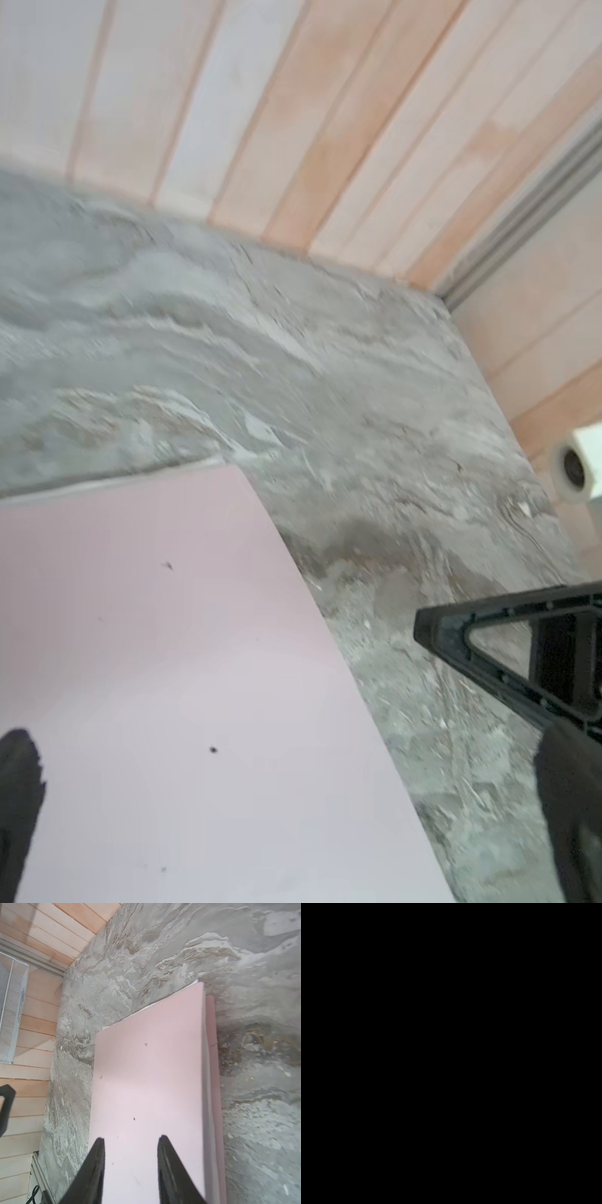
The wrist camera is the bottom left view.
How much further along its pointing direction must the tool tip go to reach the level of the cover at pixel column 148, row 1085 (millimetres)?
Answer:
Roughly 102mm
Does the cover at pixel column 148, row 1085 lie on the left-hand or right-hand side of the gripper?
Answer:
Right
